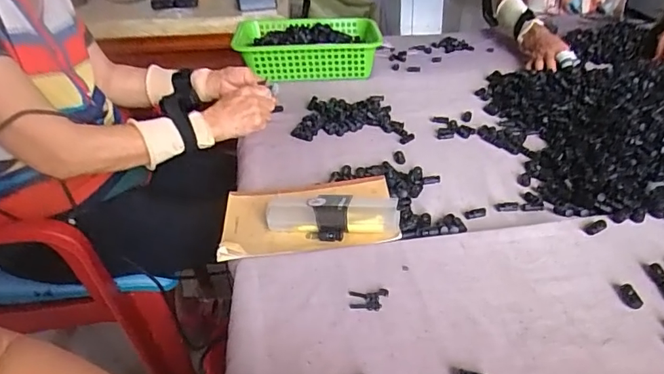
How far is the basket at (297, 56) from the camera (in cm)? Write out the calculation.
Endpoints: (231, 45), (382, 43)
Physical span ~ 32.5 cm
Span in pixels = sqrt((382 - 231)**2 + (45 - 43)**2) = 151 px
Focal length ~ 480 px
Depth = focal length * physical span / span in pixels = 480 * 32.5 / 151 = 103.3 cm
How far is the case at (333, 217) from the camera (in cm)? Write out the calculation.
Endpoints: (265, 217), (399, 217)
Physical span ~ 15.9 cm
Span in pixels = 399 - 265 = 134 px
Depth = focal length * physical span / span in pixels = 480 * 15.9 / 134 = 57.0 cm
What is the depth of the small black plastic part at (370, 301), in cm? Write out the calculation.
Endpoints: (348, 294), (389, 292)
Physical span ~ 4.0 cm
Span in pixels = sqrt((389 - 348)**2 + (294 - 292)**2) = 41 px
Depth = focal length * physical span / span in pixels = 480 * 4.0 / 41 = 46.8 cm
